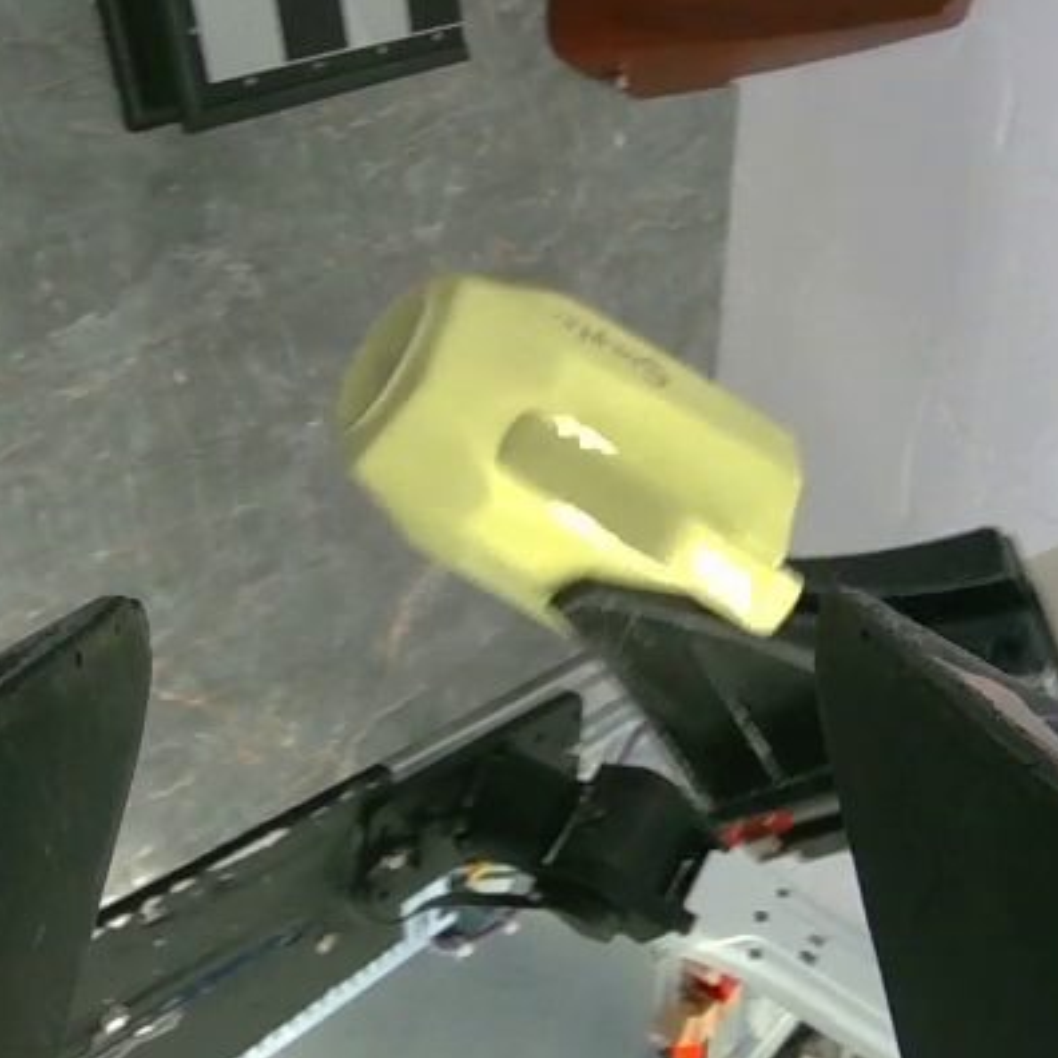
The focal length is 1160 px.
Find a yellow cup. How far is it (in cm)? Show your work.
Pixel: (562, 463)
Opposite edges: (364, 347), (795, 600)
Size in pixels = sqrt((795 - 364)**2 + (600 - 347)**2) = 500 px
Real size ~ 12.9 cm
Depth = focal length * real size / size in pixels = 1160 * 12.9 / 500 = 29.9 cm
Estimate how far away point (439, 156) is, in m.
0.57
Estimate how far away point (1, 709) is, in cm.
10.3
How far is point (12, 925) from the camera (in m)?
0.10
